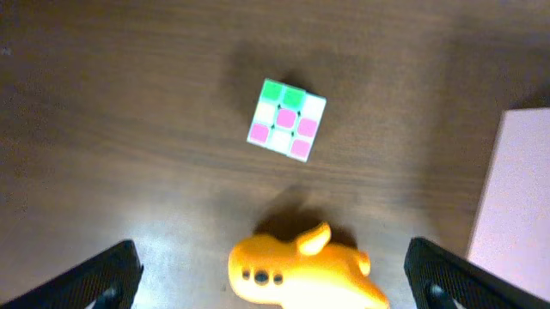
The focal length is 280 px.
pre-approach fingertip alignment for the yellow toy animal: Right by 2.7 cm, down by 13.6 cm
pre-approach fingertip alignment for the multicoloured block: Right by 1.2 cm, up by 0.2 cm
the multicoloured block ahead of fingertips along the gripper's axis: 16.2 cm
the yellow toy animal offset from fingertips along pointing direction: 10.9 cm
